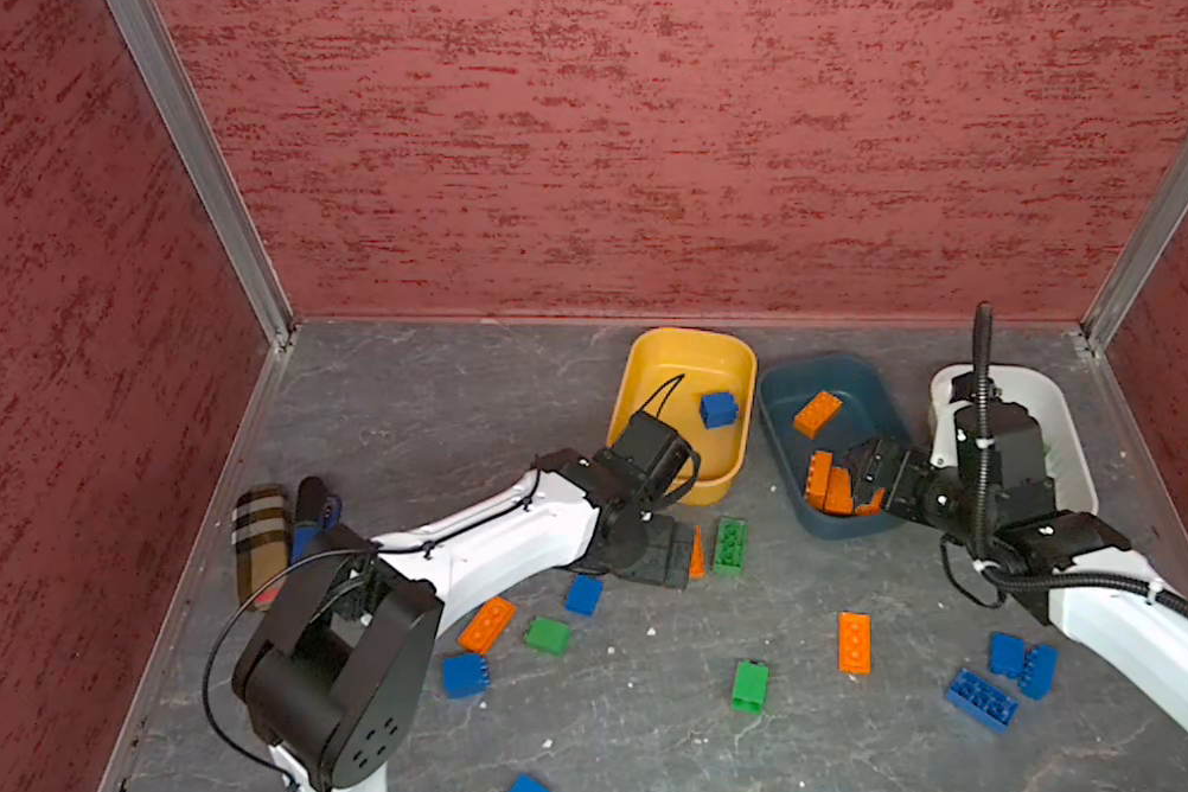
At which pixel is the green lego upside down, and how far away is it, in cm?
(733, 534), 100.3 cm
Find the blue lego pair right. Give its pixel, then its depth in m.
(1034, 668), 0.897 m
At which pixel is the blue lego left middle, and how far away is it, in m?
(465, 675), 0.889 m
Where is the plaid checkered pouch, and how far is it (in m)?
(261, 521), 0.991 m
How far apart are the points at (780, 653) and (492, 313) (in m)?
0.648
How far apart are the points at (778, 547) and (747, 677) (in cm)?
18.0
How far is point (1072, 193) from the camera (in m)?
1.107
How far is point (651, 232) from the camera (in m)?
1.143
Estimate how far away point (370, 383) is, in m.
1.169
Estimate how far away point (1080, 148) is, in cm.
105.1
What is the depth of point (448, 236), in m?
1.153
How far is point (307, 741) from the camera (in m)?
0.482
